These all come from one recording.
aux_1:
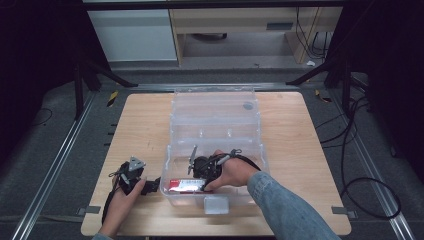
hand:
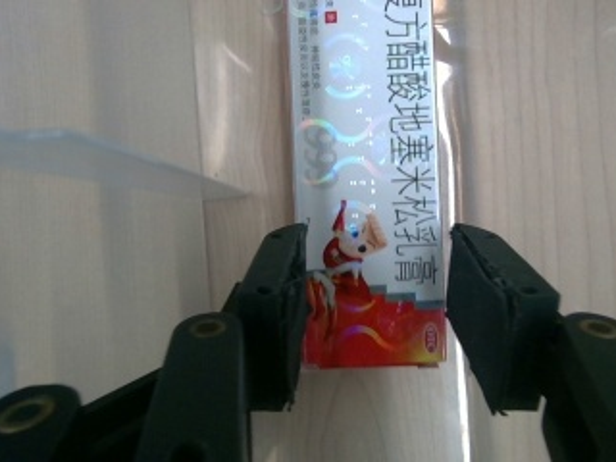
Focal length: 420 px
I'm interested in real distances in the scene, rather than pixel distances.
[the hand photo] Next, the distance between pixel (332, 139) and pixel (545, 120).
Looks like 7.6 cm.
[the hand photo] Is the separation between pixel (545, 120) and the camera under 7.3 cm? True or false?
False
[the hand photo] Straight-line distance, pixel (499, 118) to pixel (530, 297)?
8.8 cm or so.
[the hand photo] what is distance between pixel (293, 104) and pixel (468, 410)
Estimated: 11.5 cm.
